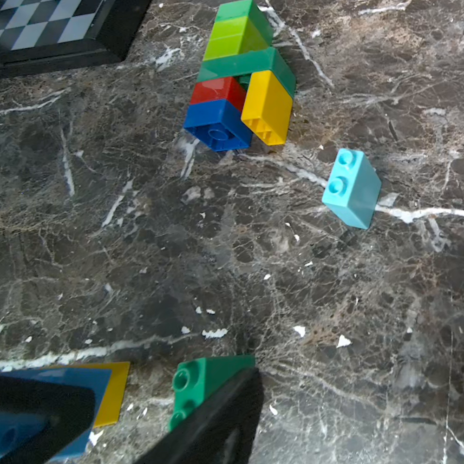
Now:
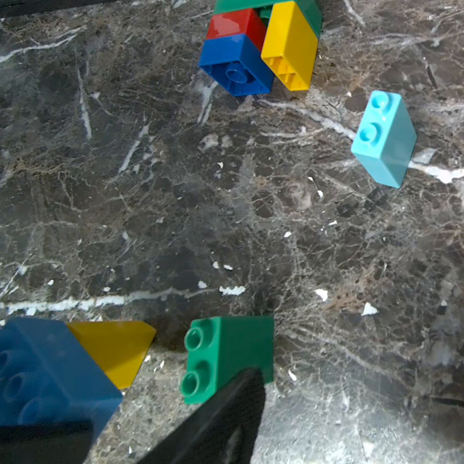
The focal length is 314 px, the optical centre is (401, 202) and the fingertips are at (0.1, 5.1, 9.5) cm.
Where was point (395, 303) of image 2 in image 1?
[366, 334]
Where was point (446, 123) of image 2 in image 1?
[406, 170]
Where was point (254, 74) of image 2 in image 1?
[234, 132]
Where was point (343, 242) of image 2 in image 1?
[318, 281]
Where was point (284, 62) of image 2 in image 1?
[262, 123]
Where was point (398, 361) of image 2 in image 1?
[370, 387]
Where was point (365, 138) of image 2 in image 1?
[333, 190]
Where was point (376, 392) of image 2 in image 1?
[351, 418]
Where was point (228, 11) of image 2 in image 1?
[211, 79]
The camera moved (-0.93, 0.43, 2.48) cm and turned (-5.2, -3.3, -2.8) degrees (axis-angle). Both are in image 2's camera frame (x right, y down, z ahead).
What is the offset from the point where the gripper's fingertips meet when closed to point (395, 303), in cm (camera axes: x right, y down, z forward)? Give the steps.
Match in image 1: (366, 334)
Lens distortion: small
With the camera's turn undone = (366, 334) rotated by (5.2, 3.3, 2.8) degrees = (380, 300)
Disparity in x = 380 - 395 = -15 px
Pixels from centre = 380 - 401 = -21 px
Depth = (focal length × move right - pixels from centre × move ahead) / disparity = (314 × (-0.93) - (-21) × 2.48) / (-15) = (-292.02 - (-52.08)) / (-15) = -239.94 / (-15) = 16.0 cm
Right of the camera ≈ -0.3 cm
Down from the camera ≈ 4.8 cm
Offset = (right, down, depth) - fingertips = (-0.3, 4.8, 16.0) - (0.1, 5.1, 9.5) = (-0.4, -0.3, 6.5) cm
Between the fingers? no
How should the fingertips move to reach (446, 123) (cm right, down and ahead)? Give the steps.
Match in image 1: (406, 170)
Lens distortion: small
With the camera's turn undone = (406, 170) rotated by (5.2, 3.3, 2.8) degrees = (427, 141)
Disparity in x = 427 - 446 = -19 px
Pixels from centre = 427 - 401 = 26 px
Depth = (focal length × move right - pixels from centre × move ahead) / disparity = (314 × (-0.93) - 26 × 2.48) / (-19) = (-292.02 - 64.48) / (-19) = -356.5 / (-19) = 18.8 cm
Right of the camera ≈ 2.7 cm
Down from the camera ≈ -4.4 cm
Offset = (right, down, depth) - fingertips = (2.7, -4.4, 18.8) - (0.1, 5.1, 9.5) = (2.6, -9.5, 9.3) cm
Between the fingers? no
